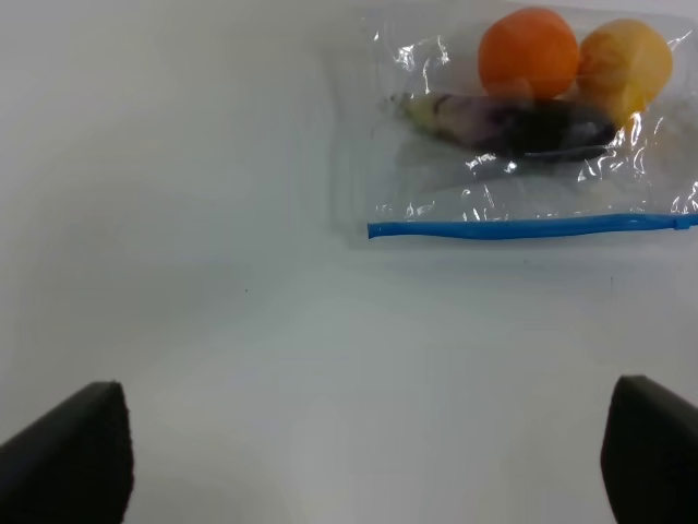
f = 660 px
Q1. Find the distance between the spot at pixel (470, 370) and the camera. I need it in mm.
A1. 413 mm

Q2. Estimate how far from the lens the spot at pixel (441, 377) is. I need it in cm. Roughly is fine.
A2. 41 cm

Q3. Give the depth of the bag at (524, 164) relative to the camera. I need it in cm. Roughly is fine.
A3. 50 cm

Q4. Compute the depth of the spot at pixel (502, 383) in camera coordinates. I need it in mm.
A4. 412 mm

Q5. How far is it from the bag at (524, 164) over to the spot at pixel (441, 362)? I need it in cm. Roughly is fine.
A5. 17 cm

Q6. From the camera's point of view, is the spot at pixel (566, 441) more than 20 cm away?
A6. yes

